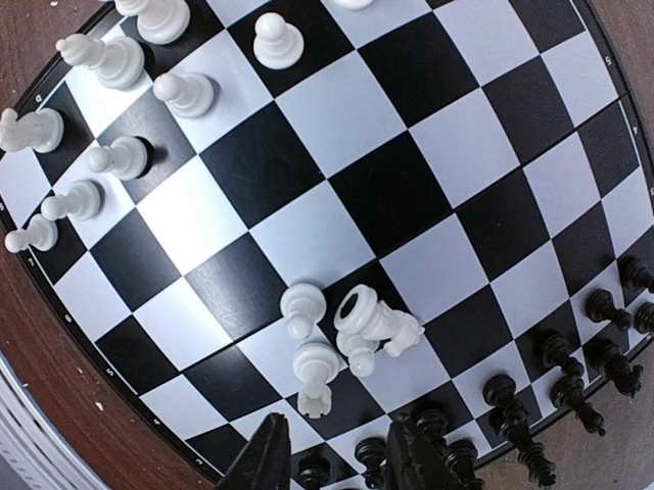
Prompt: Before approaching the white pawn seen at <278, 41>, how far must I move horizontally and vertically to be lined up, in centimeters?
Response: 1.7 cm to the left and 10.5 cm up to line up with the white pawn seen at <278, 41>.

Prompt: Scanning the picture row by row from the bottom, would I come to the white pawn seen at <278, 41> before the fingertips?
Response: No.

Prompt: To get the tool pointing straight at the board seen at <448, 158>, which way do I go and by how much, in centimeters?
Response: Needs 3.7 cm to the right and 6.8 cm up to point at the board.

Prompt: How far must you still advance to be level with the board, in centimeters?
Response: 5.0 cm or so.

